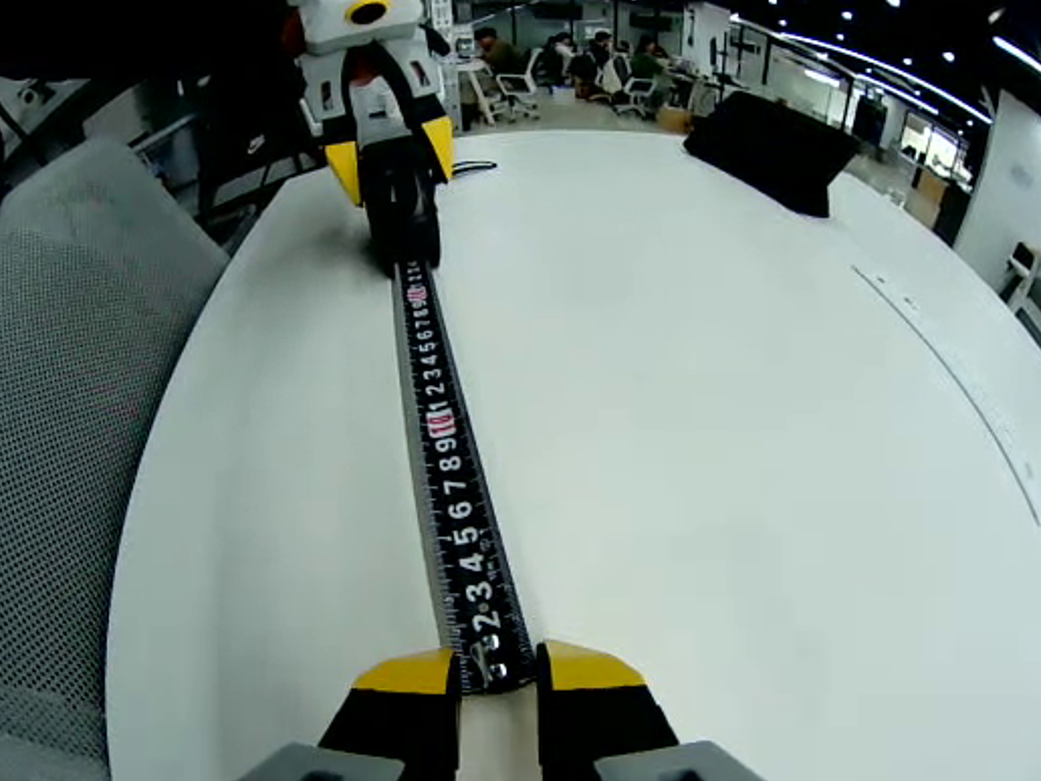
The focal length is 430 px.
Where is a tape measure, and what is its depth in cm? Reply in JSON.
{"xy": [477, 598], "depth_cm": 12.9}
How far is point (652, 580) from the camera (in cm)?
13.9
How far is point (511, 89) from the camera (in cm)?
316.5
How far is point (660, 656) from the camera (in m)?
0.123
